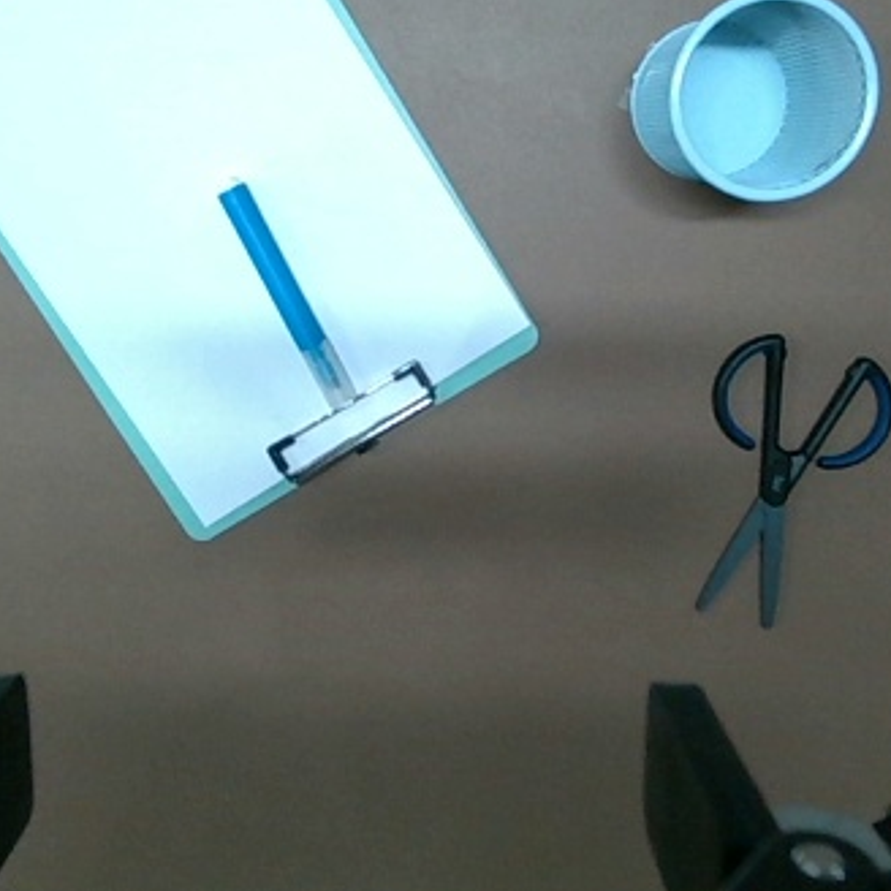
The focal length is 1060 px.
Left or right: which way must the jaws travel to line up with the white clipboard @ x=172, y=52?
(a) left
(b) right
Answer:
a
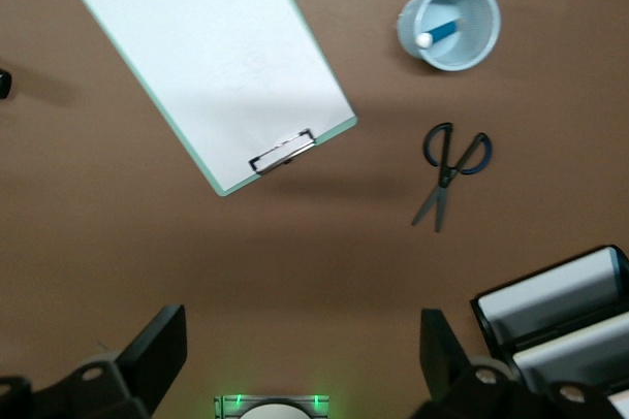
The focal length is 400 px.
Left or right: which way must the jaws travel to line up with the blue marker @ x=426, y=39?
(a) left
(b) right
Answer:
b
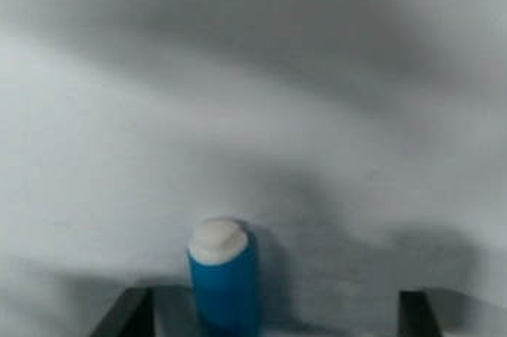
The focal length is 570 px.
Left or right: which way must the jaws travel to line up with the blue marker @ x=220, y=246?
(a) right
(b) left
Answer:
b
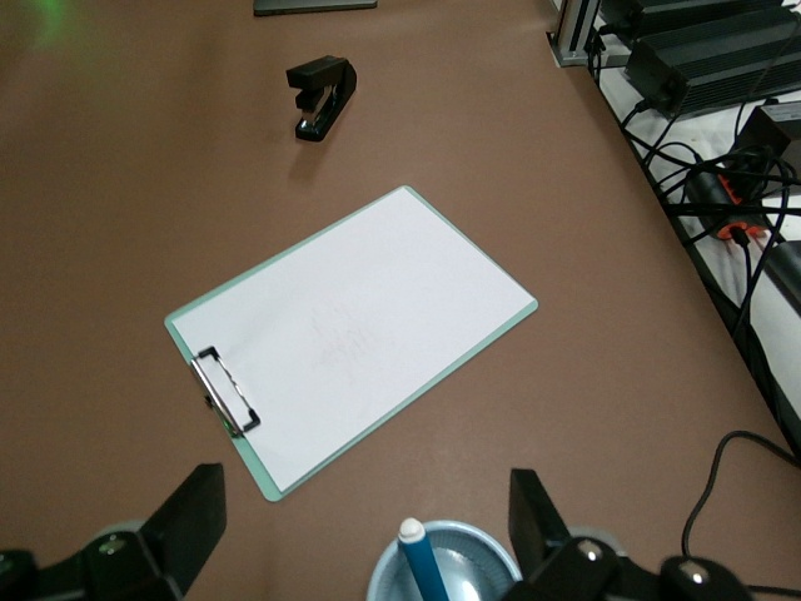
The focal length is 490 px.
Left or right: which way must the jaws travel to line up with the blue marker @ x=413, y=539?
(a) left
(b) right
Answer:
b
